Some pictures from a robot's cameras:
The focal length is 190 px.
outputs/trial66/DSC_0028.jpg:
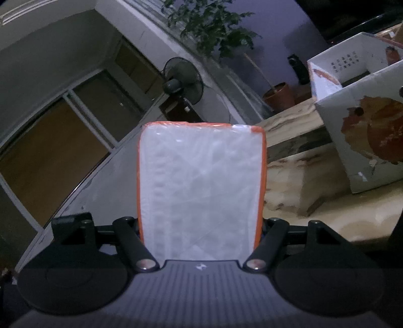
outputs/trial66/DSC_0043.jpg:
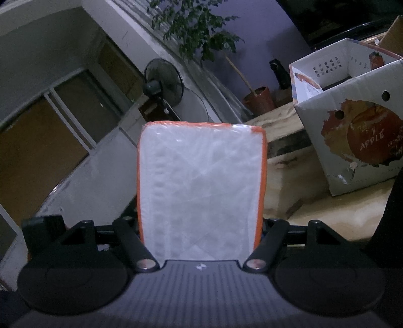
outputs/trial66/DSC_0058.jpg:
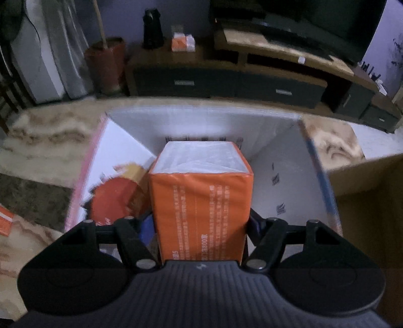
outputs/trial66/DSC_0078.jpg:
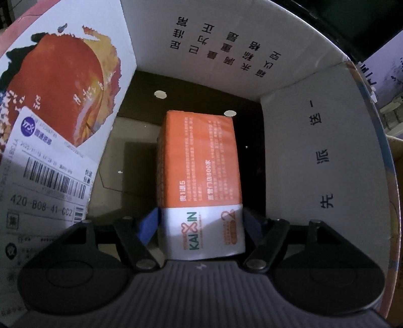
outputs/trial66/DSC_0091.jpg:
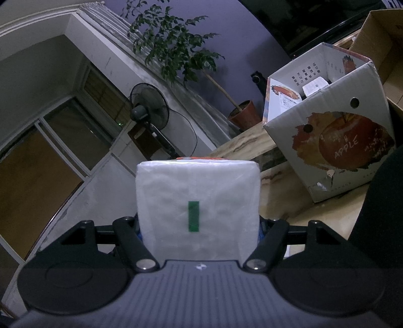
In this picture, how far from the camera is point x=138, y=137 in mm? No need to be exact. 2039 millimeters
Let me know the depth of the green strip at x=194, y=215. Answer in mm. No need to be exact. 91 millimeters
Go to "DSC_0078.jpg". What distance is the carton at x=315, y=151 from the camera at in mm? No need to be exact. 133 millimeters
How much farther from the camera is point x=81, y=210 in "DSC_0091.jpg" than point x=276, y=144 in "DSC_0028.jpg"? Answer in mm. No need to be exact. 1479 millimeters
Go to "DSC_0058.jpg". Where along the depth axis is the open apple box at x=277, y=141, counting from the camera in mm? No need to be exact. 197 millimeters
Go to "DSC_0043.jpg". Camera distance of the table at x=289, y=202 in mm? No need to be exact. 382 millimeters
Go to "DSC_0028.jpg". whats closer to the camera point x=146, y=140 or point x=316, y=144 point x=146, y=140
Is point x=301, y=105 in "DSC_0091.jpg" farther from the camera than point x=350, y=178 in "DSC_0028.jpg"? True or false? false
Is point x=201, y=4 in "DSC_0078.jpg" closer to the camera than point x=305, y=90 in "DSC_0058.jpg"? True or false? true
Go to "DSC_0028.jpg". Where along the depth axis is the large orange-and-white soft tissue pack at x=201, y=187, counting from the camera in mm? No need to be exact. 92 millimeters
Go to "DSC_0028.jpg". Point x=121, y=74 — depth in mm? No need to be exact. 2740 millimeters
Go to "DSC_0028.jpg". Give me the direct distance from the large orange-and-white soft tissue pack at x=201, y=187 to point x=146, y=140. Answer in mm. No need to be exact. 36 millimeters
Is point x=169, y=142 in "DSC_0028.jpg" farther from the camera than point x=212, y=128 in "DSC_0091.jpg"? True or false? false
